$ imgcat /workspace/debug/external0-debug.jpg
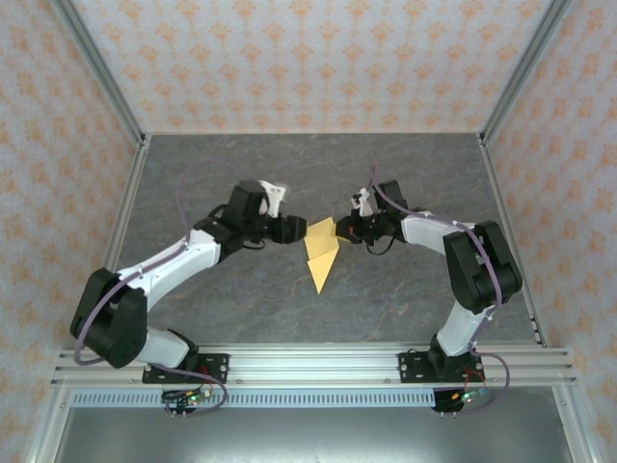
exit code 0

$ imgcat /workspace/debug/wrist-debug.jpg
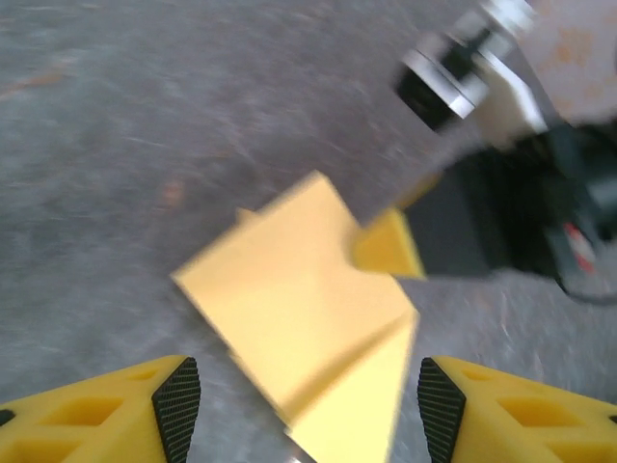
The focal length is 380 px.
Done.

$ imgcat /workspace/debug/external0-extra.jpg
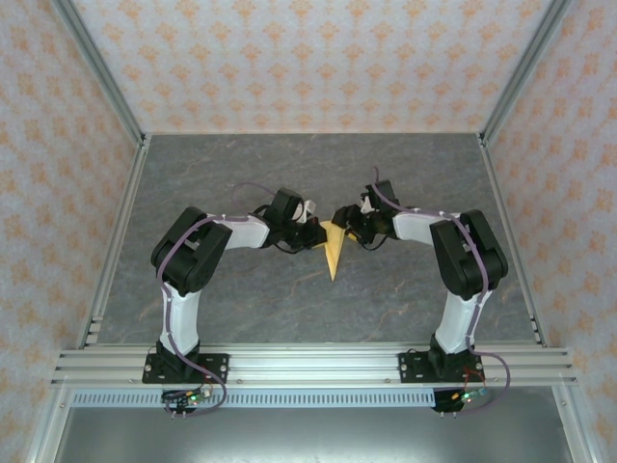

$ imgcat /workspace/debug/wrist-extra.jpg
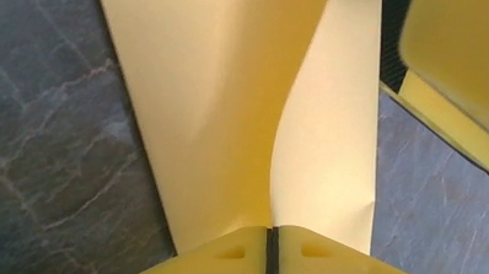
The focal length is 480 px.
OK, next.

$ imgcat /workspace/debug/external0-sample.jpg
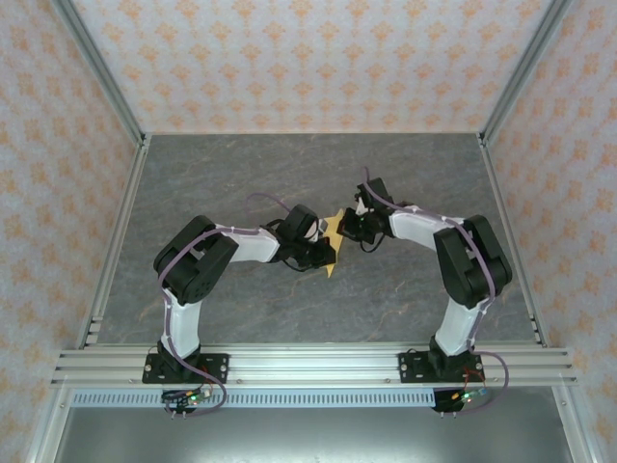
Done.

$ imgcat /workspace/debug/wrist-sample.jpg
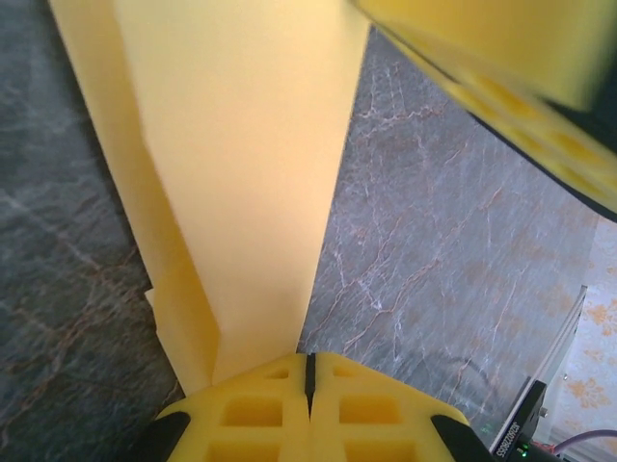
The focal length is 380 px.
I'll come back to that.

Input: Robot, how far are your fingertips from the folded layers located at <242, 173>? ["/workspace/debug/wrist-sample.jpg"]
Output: 5.3 cm
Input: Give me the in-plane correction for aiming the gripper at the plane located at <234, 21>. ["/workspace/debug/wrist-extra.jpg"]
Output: 0.8 cm left; 4.0 cm up
